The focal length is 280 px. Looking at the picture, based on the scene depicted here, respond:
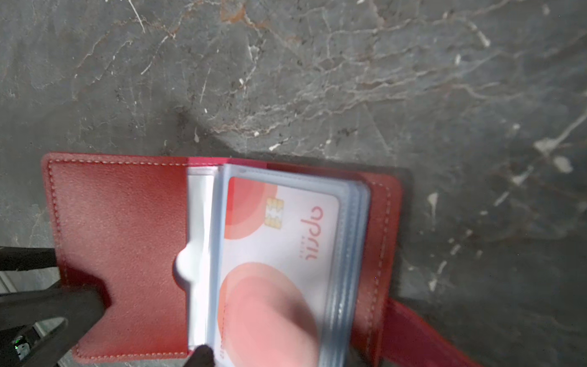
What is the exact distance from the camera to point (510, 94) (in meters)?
0.086

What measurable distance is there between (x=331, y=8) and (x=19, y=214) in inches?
16.35

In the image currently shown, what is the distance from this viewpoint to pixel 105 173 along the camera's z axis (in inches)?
4.80

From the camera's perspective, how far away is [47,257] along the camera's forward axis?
0.159 metres

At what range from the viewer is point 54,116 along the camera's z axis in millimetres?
256

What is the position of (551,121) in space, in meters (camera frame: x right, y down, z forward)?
(0.070, -0.015, 0.081)

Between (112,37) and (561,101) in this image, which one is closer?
(561,101)

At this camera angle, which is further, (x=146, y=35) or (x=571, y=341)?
(x=146, y=35)

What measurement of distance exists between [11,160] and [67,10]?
0.708 feet

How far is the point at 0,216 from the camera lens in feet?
1.202

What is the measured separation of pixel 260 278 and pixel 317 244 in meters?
0.031

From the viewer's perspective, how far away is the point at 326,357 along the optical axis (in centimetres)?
10.1

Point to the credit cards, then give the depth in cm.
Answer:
[277,278], 11.2 cm

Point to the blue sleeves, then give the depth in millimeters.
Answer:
(355, 252), 97 millimeters

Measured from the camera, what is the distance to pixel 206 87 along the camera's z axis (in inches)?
5.89

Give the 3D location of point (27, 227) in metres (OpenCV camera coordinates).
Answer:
(-0.308, 0.048, 0.308)

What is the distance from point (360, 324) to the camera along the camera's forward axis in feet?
0.328

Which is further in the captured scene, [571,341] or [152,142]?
[152,142]

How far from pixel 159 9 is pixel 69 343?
17.3 centimetres
